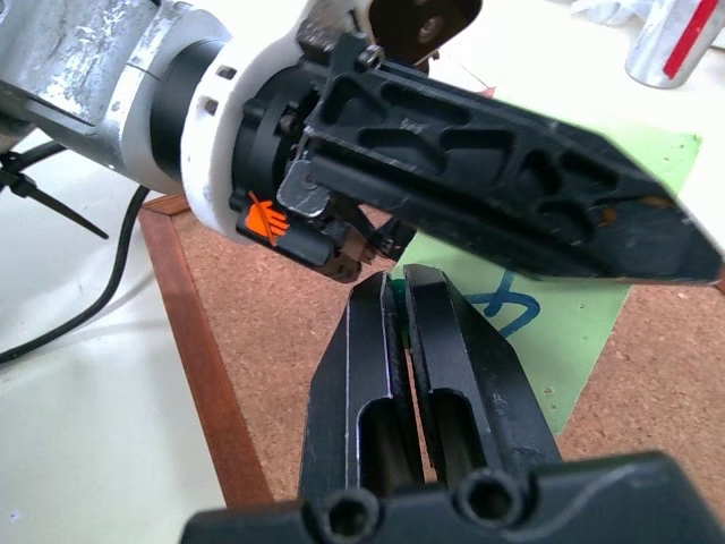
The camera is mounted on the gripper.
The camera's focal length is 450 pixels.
Which of pixel <284, 241> and pixel <199, 334> is at the front, depth-wise? Answer: pixel <284, 241>
I'd like the distance from the camera to pixel <445, 218>. Answer: around 8.6 cm
Is it pixel <503, 64> or the small pale-green sticky note at pixel <554, 330> that's closer to the camera? Answer: the small pale-green sticky note at pixel <554, 330>
Quick one: pixel <229, 399> nearer the lens than pixel <664, 272>? Answer: no
Compute the depth of pixel <365, 61> in camera coordinates. Answer: around 9.1 cm
Please give distance of the small pale-green sticky note at pixel <554, 330> from pixel <229, 399>. Answer: around 16.9 cm
